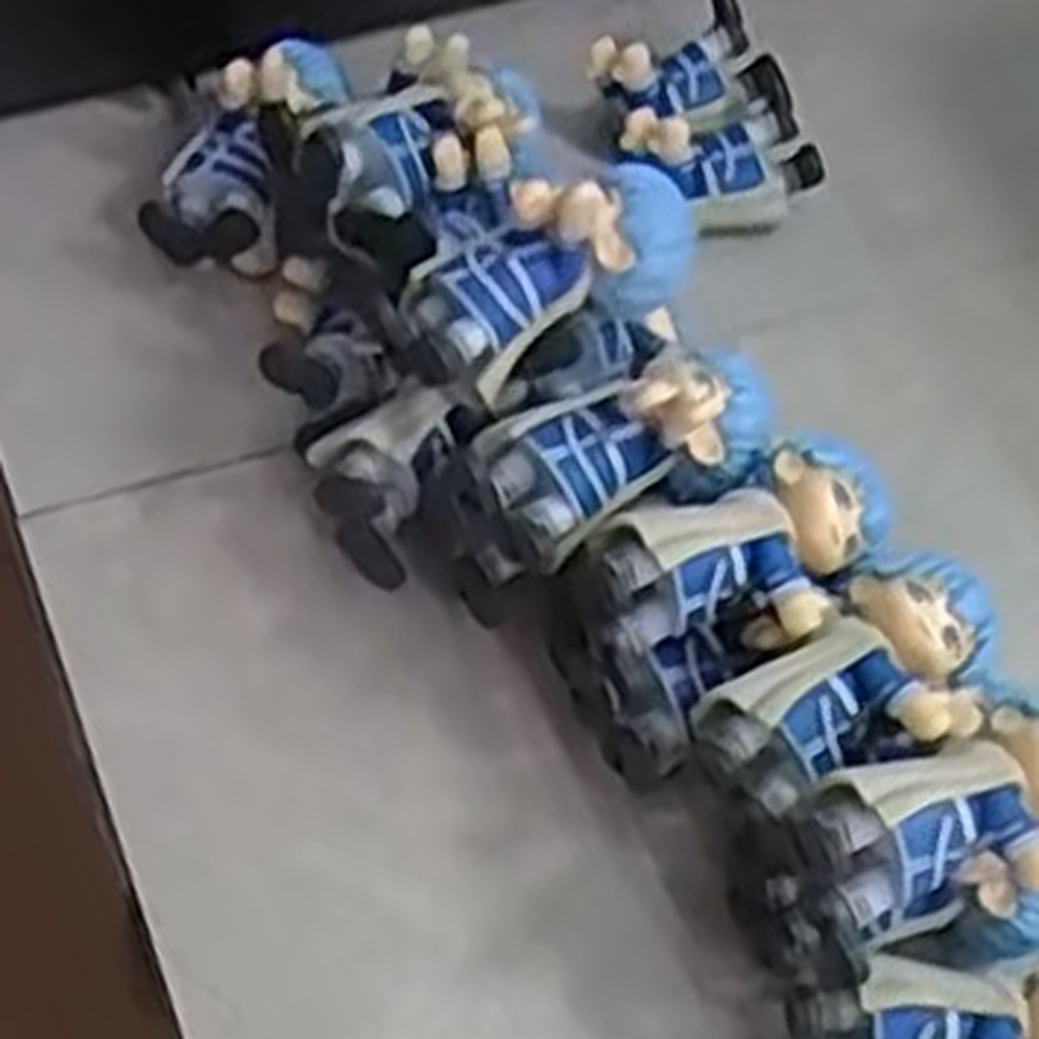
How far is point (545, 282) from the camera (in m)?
0.33
